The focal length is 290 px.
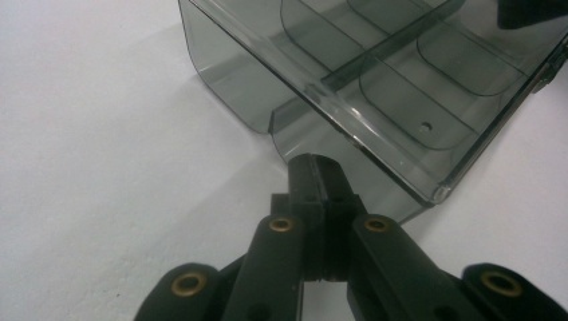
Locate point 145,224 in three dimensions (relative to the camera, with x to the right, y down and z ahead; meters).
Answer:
(-0.052, 0.024, 0.109)

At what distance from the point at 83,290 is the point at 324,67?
0.15 m

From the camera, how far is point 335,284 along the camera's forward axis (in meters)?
0.10

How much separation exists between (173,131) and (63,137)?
45mm

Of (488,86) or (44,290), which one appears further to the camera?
(488,86)

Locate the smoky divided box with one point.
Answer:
[402,86]

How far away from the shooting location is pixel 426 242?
12.2 cm

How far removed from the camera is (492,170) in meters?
0.15

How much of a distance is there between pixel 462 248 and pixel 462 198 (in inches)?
0.95

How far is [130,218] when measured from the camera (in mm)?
109

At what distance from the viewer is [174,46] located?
15.7 cm

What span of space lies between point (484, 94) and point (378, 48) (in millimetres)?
68

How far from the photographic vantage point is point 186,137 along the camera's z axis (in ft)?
0.43

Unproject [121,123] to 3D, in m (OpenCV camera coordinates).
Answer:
(-0.072, -0.016, 0.129)

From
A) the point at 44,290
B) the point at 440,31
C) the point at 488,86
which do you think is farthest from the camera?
the point at 440,31

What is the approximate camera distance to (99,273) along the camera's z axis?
9.9 centimetres

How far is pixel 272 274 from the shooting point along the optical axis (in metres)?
0.05

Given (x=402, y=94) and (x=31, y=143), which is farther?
(x=402, y=94)
